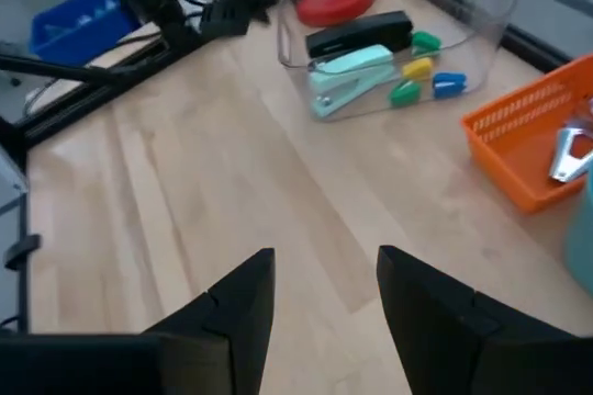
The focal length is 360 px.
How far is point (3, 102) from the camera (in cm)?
252.9
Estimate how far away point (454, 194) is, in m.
0.38
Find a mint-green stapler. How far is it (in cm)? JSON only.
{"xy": [350, 71], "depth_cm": 45.3}
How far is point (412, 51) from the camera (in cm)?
49.3
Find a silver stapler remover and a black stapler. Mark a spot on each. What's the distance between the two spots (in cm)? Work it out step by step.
Silver stapler remover: pixel (569, 154), depth ≈ 35.2 cm
Black stapler: pixel (361, 32), depth ≈ 47.6 cm
Gap in the image plane ≈ 25.7 cm
Depth gap = 47.6 - 35.2 = 12.4 cm
Distance = √(gap in the image plane² + depth gap²) = √(25.7² + 12.4²) = 28.5 cm
